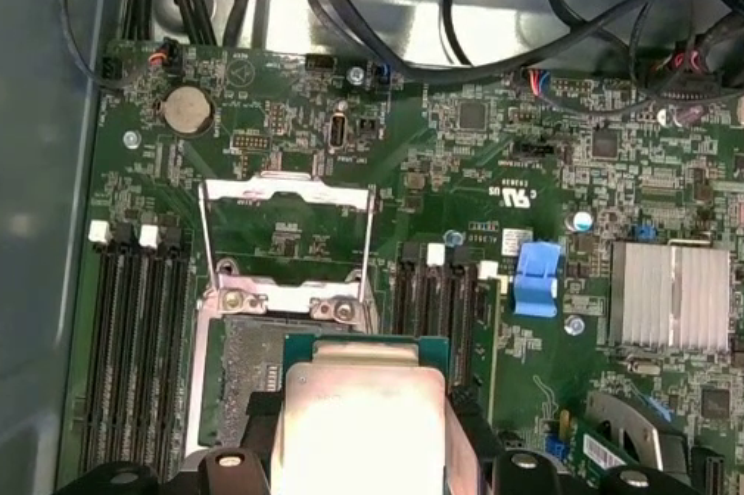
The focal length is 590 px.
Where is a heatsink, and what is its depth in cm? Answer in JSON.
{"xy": [672, 292], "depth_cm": 23.5}
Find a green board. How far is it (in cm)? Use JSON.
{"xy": [478, 162], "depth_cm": 25.2}
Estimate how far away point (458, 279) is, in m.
0.24
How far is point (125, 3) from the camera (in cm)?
27.3
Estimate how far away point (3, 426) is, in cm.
20.4
